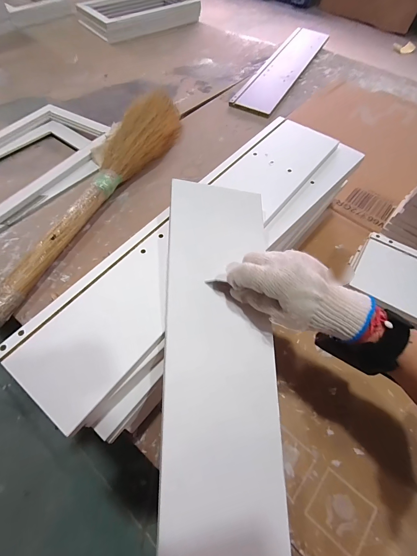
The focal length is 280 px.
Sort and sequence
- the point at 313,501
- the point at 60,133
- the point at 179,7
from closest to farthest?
1. the point at 313,501
2. the point at 60,133
3. the point at 179,7

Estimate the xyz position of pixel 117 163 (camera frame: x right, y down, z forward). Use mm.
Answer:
(-187, -236, 581)

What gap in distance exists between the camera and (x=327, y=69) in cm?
89.6

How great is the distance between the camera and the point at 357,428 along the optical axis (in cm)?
37.4

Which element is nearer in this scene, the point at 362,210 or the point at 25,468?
the point at 362,210

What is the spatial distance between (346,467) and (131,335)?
1.018 ft

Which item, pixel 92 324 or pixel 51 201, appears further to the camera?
pixel 51 201

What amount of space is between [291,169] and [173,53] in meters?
0.865

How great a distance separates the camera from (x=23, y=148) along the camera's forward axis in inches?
27.26

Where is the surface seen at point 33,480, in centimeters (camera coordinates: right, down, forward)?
(-62.3, 71.8, 100.7)

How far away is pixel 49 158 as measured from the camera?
676 millimetres

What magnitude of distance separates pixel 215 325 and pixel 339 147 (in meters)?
0.392

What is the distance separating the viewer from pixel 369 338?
26.1 cm

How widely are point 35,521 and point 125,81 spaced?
1484 millimetres

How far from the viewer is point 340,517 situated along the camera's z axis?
325 millimetres

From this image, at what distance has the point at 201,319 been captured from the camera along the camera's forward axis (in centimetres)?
30.8

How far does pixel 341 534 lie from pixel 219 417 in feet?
0.662

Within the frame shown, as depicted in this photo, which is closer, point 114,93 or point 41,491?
point 114,93

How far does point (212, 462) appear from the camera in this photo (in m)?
0.271

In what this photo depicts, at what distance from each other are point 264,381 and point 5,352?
0.874 ft

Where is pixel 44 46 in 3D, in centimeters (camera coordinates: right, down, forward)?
(-58.4, -82.3, 100.7)

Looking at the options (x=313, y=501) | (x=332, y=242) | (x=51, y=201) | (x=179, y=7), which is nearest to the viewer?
(x=313, y=501)

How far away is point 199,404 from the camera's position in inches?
11.21
